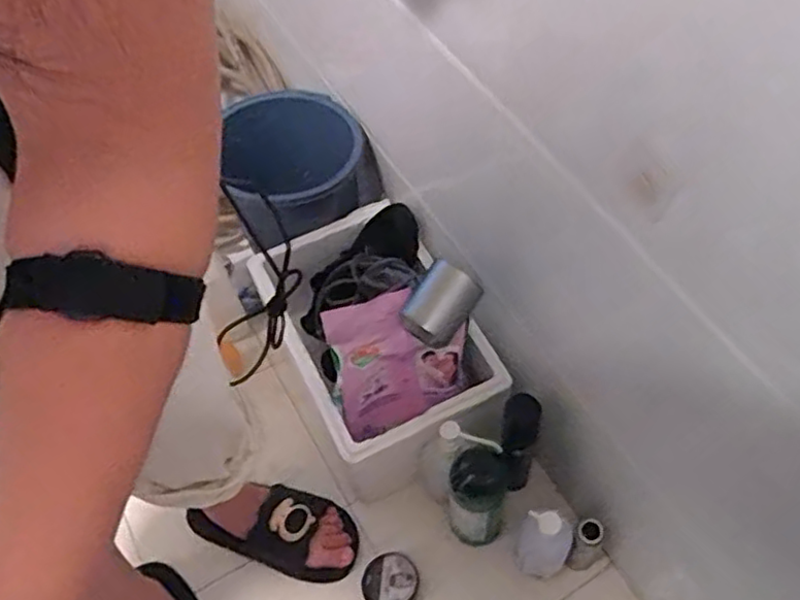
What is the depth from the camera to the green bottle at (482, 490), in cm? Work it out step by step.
Edge pixels: (480, 445), (477, 546)
True size parallel to the image plane ~ 14.4 cm
Apparent size = sqrt((480 - 477)**2 + (546 - 445)**2) = 101 px
Focal length ~ 660 px
Depth = focal length * true size / apparent size = 660 * 14.4 / 101 = 94.1 cm
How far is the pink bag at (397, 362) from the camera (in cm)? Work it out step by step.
Edge pixels: (334, 380), (465, 341)
True size parallel to the image plane ~ 18.9 cm
Apparent size = sqrt((465 - 334)**2 + (380 - 341)**2) = 137 px
Depth = focal length * true size / apparent size = 660 * 18.9 / 137 = 91.1 cm
